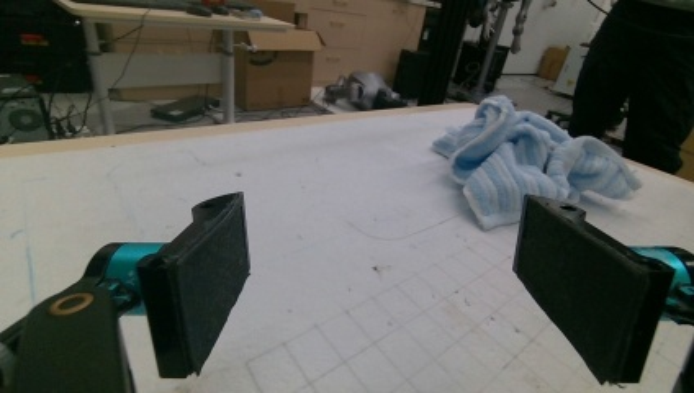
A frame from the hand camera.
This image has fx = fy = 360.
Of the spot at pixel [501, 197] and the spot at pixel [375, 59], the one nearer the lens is the spot at pixel [501, 197].
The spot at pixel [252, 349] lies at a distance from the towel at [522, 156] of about 30.2 cm.
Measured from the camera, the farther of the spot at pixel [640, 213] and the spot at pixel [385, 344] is the spot at pixel [640, 213].
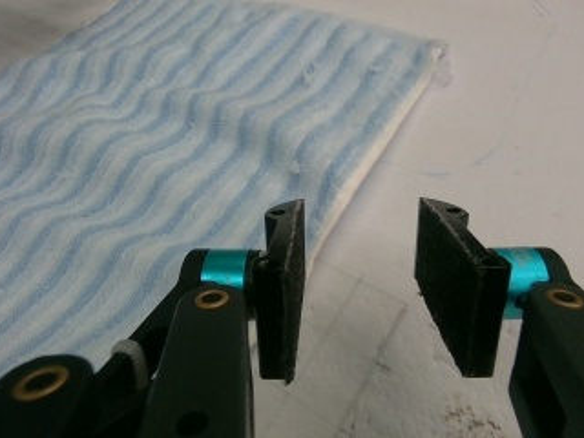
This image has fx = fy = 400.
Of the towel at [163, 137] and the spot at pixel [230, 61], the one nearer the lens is the towel at [163, 137].
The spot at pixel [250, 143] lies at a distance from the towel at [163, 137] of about 4.9 cm.
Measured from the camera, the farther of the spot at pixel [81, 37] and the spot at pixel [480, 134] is the spot at pixel [81, 37].
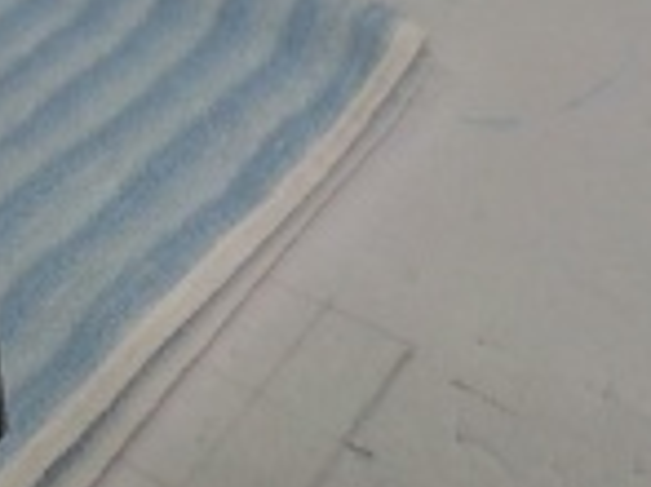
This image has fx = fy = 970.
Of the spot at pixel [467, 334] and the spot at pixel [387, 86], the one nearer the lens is the spot at pixel [467, 334].
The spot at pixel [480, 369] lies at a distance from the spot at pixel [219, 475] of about 5.2 cm.
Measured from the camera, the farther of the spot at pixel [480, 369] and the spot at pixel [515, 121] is the spot at pixel [515, 121].
